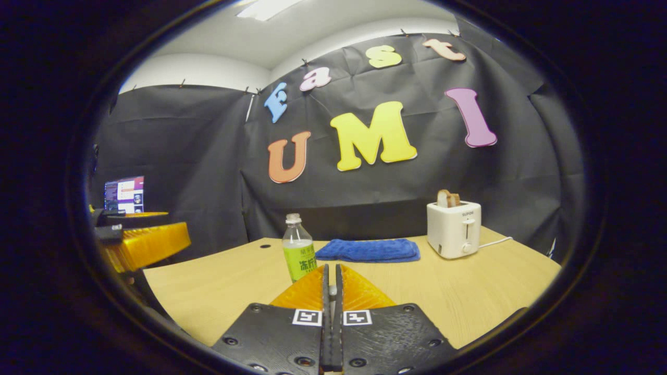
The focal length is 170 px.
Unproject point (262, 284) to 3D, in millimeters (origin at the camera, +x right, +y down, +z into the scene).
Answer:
(-194, 286, 357)

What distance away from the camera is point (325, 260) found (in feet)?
1.762

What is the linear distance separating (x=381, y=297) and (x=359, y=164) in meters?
0.661

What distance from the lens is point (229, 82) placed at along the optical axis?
1.060 metres

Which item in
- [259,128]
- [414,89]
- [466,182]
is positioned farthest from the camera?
[259,128]

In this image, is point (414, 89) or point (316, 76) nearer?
point (414, 89)

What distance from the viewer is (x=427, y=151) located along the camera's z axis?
0.561 m

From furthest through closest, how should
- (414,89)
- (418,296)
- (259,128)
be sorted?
(259,128) → (414,89) → (418,296)

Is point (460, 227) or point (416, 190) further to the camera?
point (416, 190)

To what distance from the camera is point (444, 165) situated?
52.8 cm

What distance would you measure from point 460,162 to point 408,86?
45.7cm

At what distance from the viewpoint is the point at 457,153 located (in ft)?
1.620

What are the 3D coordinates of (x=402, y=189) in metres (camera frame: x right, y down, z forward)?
(0.262, -0.007, 0.619)

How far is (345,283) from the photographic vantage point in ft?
0.341

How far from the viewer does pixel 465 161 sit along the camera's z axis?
481 mm

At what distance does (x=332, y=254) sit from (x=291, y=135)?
0.752 meters

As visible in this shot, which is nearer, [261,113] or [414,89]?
[414,89]

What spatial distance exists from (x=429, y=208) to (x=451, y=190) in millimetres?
129

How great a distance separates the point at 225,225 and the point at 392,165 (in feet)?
3.433

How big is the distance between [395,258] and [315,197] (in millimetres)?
483

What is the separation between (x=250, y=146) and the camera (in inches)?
42.35

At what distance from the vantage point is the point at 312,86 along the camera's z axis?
863 mm

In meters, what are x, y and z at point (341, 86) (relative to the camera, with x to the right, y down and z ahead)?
(0.039, -0.651, 0.758)
